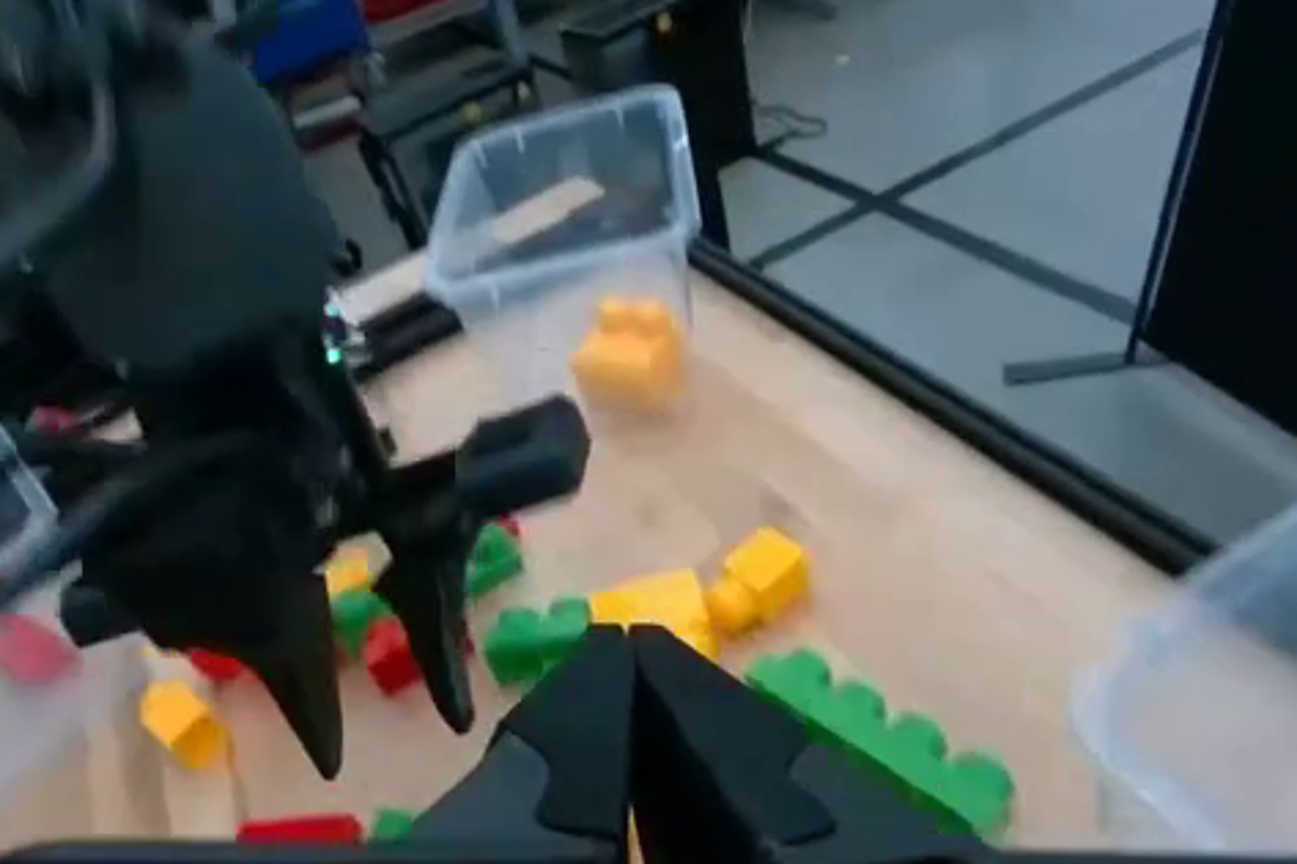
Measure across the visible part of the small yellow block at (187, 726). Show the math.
Physical size ≈ 6.5 cm
Edge pixels: (148, 687), (220, 759)
Apparent size = √((220 − 148)² + (759 − 687)²) = 102 px
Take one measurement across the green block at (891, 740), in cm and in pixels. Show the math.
Physical size ≈ 12.8 cm
Edge pixels: (758, 662), (1008, 810)
Apparent size = √((1008 − 758)² + (810 − 662)²) = 291 px
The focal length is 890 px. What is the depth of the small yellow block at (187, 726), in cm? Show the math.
Depth = focal length × physical size ÷ apparent size = 890 × 6.5 ÷ 102 = 56.7 cm
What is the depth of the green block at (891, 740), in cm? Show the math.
Depth = focal length × physical size ÷ apparent size = 890 × 12.8 ÷ 291 = 39.1 cm
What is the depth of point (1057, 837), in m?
0.384
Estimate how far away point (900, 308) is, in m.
2.017
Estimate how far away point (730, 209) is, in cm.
254.3
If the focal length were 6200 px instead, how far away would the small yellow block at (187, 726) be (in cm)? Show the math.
Depth = focal length × physical size ÷ apparent size = 6200 × 6.5 ÷ 102 = 395.1 cm
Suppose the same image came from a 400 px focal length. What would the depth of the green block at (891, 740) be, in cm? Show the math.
Depth = focal length × physical size ÷ apparent size = 400 × 12.8 ÷ 291 = 17.6 cm
